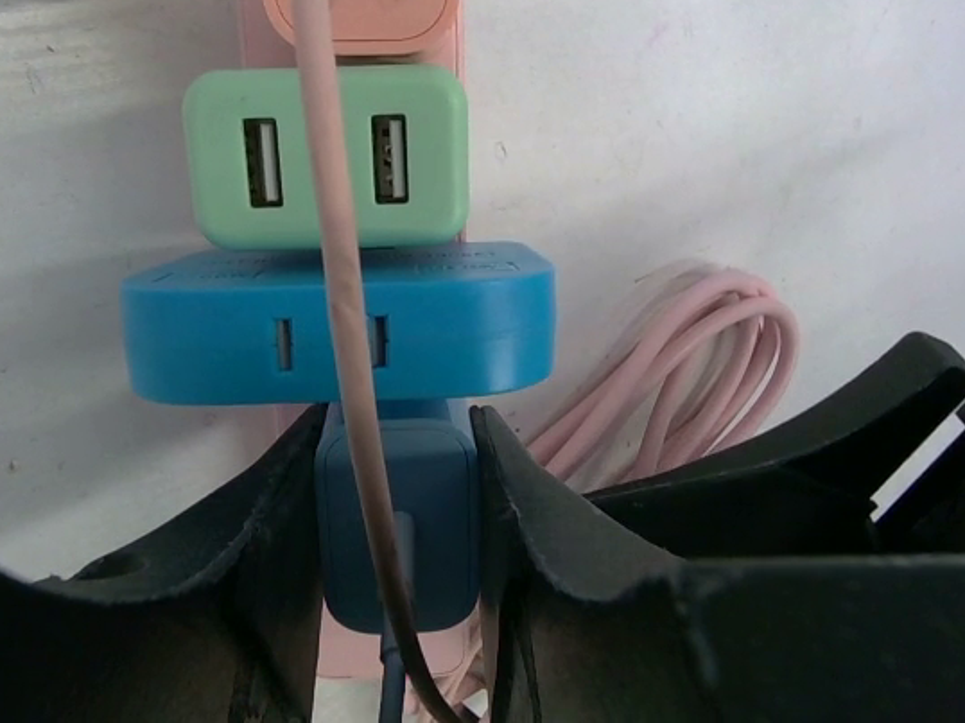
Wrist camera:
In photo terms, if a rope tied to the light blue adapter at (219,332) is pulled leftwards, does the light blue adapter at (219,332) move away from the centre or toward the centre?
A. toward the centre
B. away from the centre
B.
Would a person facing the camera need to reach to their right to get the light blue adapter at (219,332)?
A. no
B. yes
B.
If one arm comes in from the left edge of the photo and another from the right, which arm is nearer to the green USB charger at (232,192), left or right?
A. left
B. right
A.
